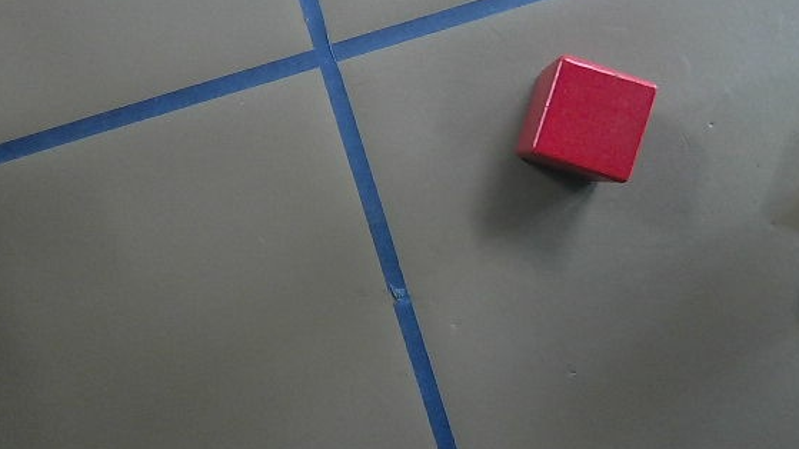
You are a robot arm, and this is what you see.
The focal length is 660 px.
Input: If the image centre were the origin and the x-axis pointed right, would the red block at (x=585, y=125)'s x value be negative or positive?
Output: positive
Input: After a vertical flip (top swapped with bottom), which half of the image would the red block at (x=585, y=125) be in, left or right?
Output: right
